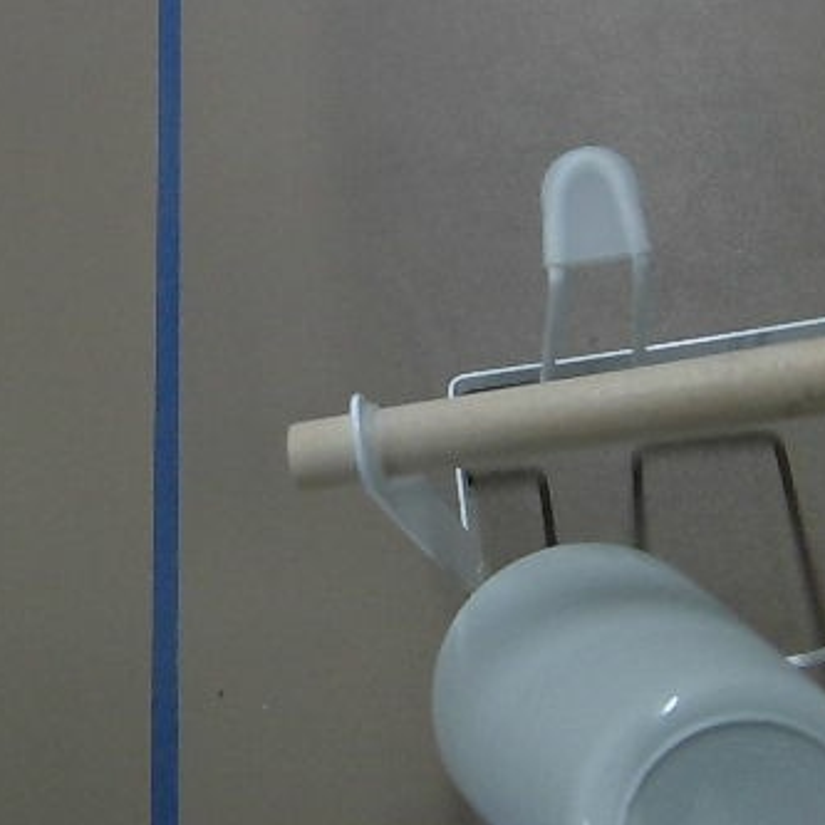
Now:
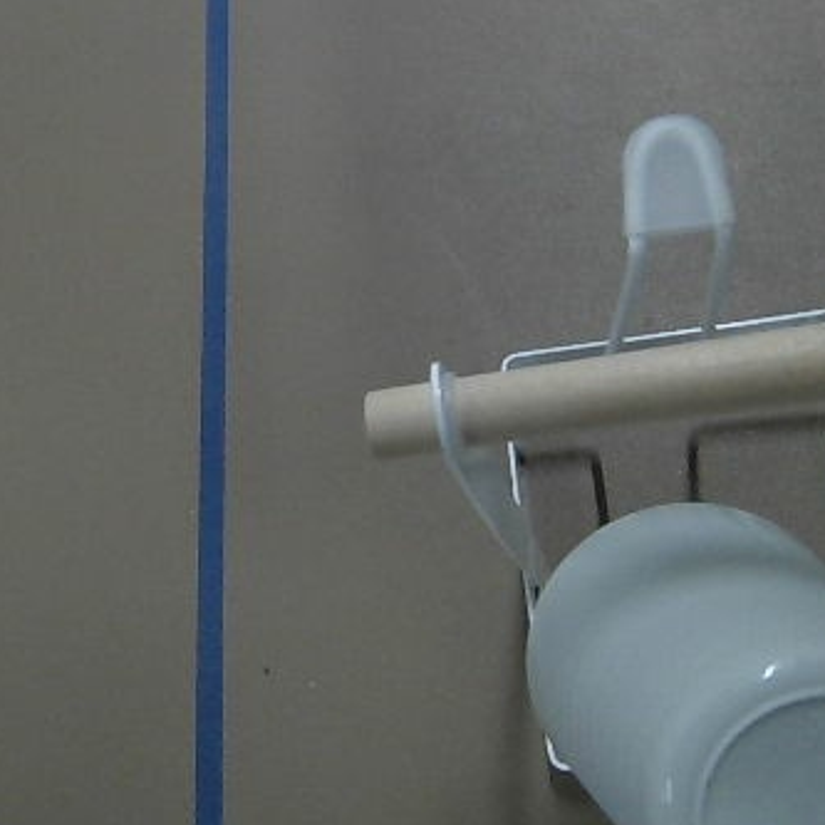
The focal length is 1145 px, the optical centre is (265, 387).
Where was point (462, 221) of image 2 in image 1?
[410, 243]
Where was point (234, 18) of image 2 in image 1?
[185, 43]
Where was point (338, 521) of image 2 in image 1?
[290, 543]
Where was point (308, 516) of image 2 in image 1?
[261, 538]
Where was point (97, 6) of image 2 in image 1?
[51, 32]
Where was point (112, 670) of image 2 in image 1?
[69, 695]
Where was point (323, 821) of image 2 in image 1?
out of view
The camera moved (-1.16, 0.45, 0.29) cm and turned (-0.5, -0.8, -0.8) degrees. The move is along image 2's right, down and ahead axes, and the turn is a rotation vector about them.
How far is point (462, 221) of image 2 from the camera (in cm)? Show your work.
Match in image 1: (410, 243)
Lens distortion: small
With the camera's turn undone = (410, 243) rotated by (0.5, 0.8, 0.8) degrees = (429, 235)
Disparity in x = 429 - 462 = -33 px
Pixels from centre = 429 - 265 = 164 px
Depth = (focal length × move right - pixels from centre × move ahead) / disparity = (1145 × (-1.16) - 164 × 0.29) / (-33) = (-1328.2 - 47.56) / (-33) = -1375.76 / (-33) = 41.7 cm
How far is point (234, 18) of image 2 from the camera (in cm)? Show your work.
Match in image 1: (185, 43)
Lens distortion: small
With the camera's turn undone = (185, 43) rotated by (0.5, 0.8, 0.8) degrees = (206, 31)
Disparity in x = 206 - 234 = -28 px
Pixels from centre = 206 - 265 = -59 px
Depth = (focal length × move right - pixels from centre × move ahead) / disparity = (1145 × (-1.16) - (-59) × 0.29) / (-28) = (-1328.2 - (-17.11)) / (-28) = -1311.09 / (-28) = 46.8 cm
